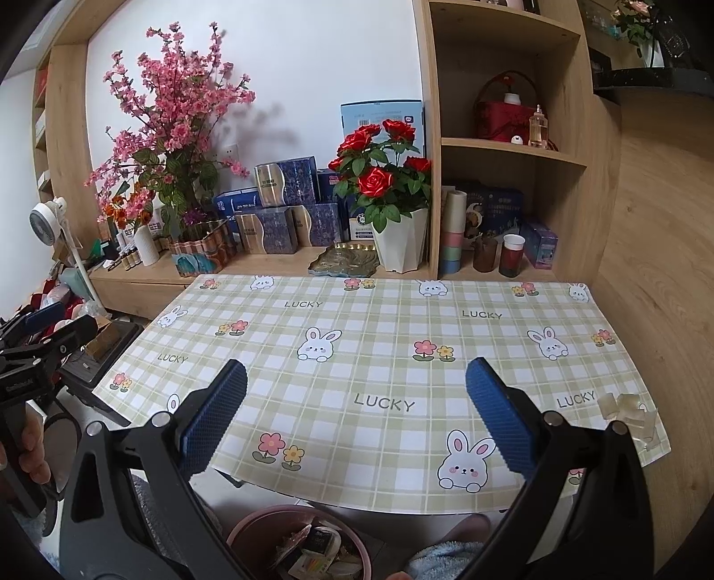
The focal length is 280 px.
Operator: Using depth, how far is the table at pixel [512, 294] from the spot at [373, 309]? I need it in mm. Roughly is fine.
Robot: 355 mm
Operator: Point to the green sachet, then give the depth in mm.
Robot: Not in frame
